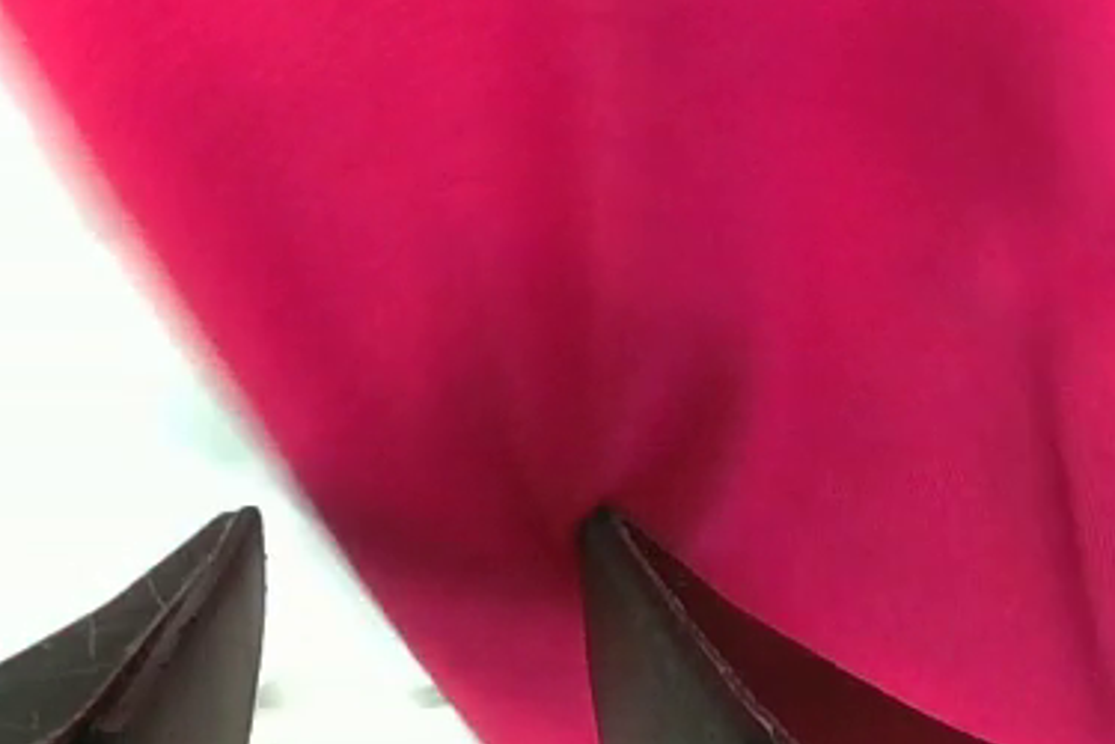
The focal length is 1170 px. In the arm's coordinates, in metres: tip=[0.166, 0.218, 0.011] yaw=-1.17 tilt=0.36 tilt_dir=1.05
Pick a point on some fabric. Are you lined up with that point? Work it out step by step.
Fabric: pixel (753, 105)
Spot straight below the gripper: (434, 495)
Gap right in the image ~ 0.033 m
Gap up in the image ~ 0.055 m
Image right, in the arm's axes = (cos(yaw), sin(yaw)) = (cos(-1.17), sin(-1.17)) = (0.390, -0.921)
Image up, in the arm's axes = (-sin(yaw), cos(yaw)) = (0.921, 0.390)
Move = gap right * image right + gap up * image up = 0.033 * (0.390, -0.921) + 0.055 * (0.921, 0.390) = (0.064, -0.009) m
Goal = tip + move = (0.166, 0.218) + (0.064, -0.009) = (0.230, 0.209) m
Length of the move = sqrt(0.064**2 + (-0.009)**2) = 0.065 m
Lined up (within 0.02 m)? 0.065 >= 0.02, so no
